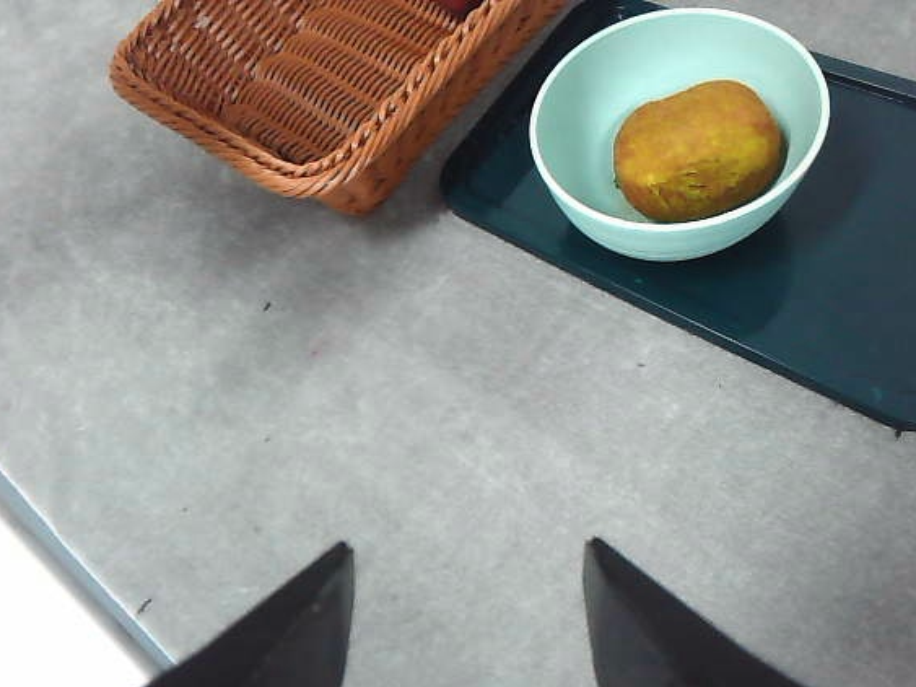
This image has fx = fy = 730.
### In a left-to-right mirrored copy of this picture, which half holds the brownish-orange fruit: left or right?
Left.

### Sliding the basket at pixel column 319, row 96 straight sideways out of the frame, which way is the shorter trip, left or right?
Left.

